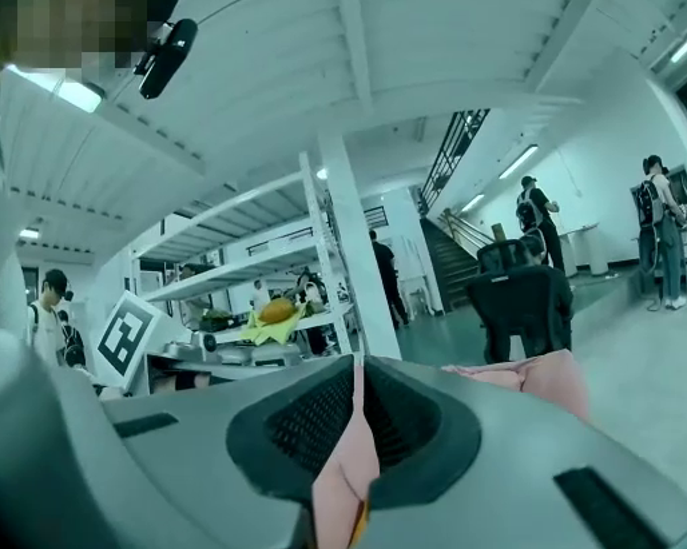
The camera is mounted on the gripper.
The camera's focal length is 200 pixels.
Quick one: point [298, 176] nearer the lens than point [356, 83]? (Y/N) Y
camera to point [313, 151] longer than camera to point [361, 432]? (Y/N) Y
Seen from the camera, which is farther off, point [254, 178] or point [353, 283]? Point [254, 178] is deeper.
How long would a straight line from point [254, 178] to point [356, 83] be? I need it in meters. Straight line: 1.76 meters.
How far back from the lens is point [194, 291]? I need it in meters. Roughly 1.61 meters from the viewpoint.
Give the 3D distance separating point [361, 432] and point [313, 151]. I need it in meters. Approximately 2.45 meters.
